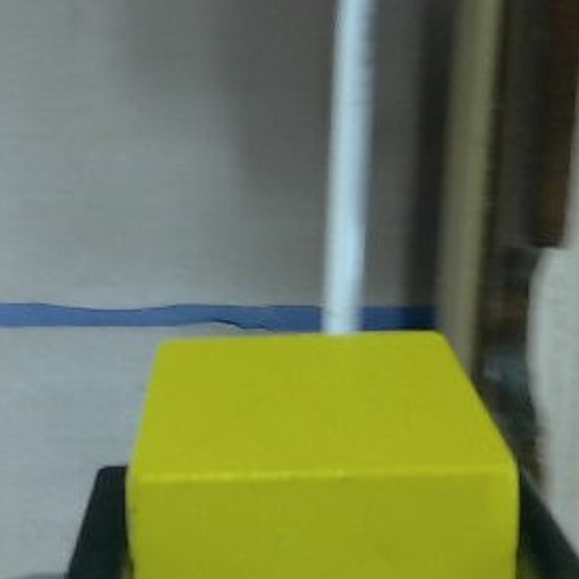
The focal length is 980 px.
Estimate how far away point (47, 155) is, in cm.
38.1
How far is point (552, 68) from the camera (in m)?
0.189
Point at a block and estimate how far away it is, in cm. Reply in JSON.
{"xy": [323, 482], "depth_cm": 12.5}
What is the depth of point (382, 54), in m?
0.381
